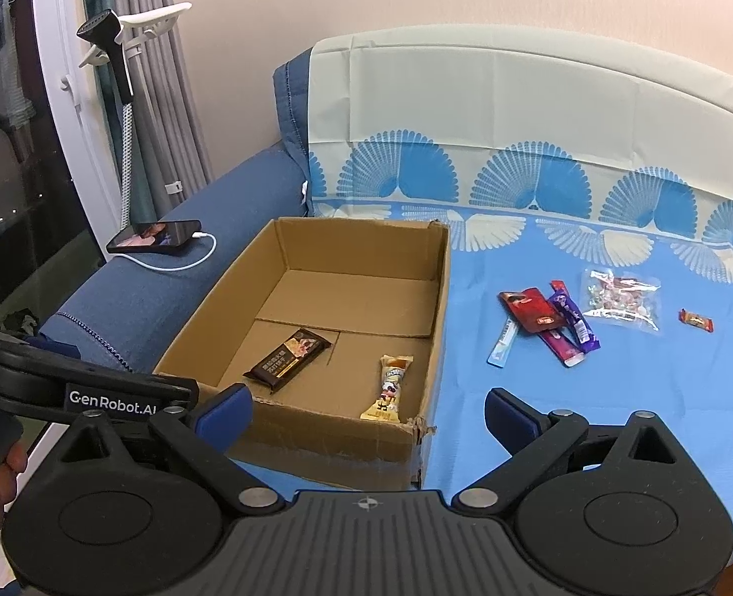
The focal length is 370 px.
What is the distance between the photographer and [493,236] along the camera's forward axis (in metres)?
0.713

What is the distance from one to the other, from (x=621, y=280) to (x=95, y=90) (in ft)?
4.610

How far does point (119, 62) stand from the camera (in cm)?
59.8

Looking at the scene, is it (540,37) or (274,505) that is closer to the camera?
(274,505)

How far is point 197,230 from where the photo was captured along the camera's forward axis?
1.670ft

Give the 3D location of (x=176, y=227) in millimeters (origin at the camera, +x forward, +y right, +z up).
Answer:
(515, -293, 109)

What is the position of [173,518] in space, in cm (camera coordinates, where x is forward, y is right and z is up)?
(4.7, -3.1, -3.5)

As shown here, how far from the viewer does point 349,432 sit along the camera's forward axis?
0.300m

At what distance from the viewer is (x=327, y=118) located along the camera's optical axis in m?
0.748

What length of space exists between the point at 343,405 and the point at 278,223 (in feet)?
1.043

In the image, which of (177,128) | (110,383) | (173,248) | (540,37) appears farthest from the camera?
(177,128)

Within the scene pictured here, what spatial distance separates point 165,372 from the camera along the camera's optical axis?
13.07 inches

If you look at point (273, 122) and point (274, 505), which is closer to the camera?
point (274, 505)

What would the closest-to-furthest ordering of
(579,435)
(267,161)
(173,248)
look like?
(579,435)
(173,248)
(267,161)

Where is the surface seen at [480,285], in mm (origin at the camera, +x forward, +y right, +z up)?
(607, 191, 22)

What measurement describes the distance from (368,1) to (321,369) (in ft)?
2.810

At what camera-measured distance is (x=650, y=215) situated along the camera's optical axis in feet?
2.106

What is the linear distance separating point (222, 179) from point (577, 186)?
2.447ft

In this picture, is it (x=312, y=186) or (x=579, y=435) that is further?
(x=312, y=186)

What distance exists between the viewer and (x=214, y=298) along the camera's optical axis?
44.7cm

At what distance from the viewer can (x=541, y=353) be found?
1.560 ft

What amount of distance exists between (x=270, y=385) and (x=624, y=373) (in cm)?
47.0

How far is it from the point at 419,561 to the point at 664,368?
561 mm
